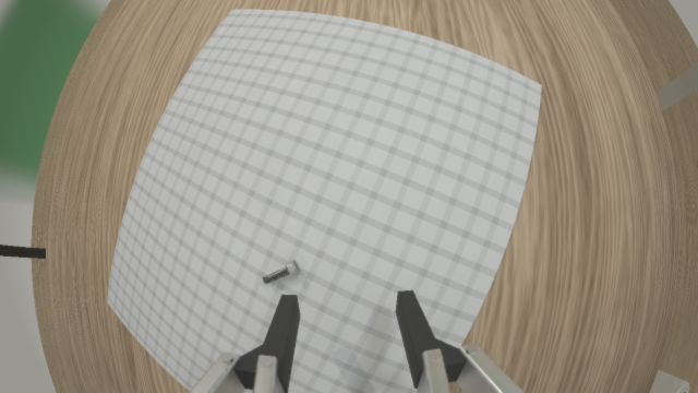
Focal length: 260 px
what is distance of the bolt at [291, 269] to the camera approx. 13.8 cm
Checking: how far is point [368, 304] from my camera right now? approx. 13.8 cm
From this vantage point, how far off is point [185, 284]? approx. 15.8 cm
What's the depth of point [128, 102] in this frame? approx. 21.0 cm
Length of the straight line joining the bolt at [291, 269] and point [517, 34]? approx. 24.5 cm
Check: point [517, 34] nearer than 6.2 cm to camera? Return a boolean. false
